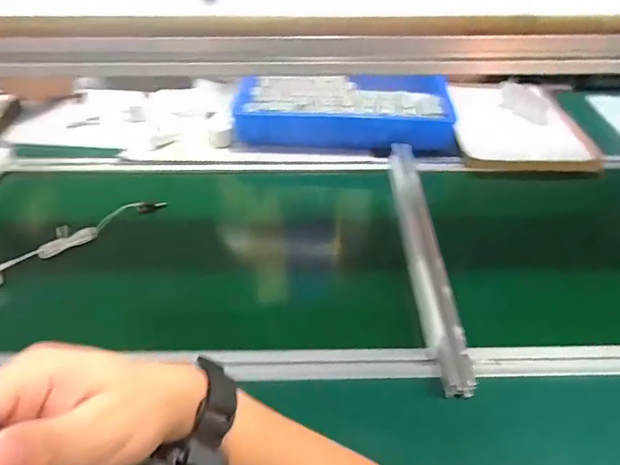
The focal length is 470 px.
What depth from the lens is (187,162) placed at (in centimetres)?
94.2

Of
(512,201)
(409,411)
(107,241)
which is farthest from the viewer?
(512,201)

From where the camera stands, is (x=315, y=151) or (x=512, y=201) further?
(x=512, y=201)

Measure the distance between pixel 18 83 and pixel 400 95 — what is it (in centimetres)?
84.1

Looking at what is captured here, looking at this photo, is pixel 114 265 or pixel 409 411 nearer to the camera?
pixel 409 411

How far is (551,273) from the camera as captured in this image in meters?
1.071

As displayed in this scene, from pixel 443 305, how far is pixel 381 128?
44.9 centimetres

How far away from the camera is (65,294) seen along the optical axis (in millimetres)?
828

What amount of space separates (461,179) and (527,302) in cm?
33.4

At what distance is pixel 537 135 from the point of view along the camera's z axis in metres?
1.006

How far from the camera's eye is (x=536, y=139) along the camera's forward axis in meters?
1.006

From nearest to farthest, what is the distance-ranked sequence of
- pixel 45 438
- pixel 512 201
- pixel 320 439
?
pixel 45 438 → pixel 320 439 → pixel 512 201

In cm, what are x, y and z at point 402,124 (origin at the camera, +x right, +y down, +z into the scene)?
(18.2, -21.1, 92.3)

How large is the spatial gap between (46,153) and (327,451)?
79.2 centimetres

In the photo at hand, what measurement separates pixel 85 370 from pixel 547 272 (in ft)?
3.472

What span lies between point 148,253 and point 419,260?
536mm

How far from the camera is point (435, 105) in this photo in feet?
3.071

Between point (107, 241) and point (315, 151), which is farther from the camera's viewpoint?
point (315, 151)

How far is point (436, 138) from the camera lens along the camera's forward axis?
0.926m

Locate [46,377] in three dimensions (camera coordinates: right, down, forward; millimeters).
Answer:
(-131, 72, 236)

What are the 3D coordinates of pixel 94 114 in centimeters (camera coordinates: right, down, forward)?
(-46.2, -25.2, 101.8)

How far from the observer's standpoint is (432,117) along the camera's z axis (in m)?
0.912

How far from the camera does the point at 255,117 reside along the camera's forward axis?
0.919m
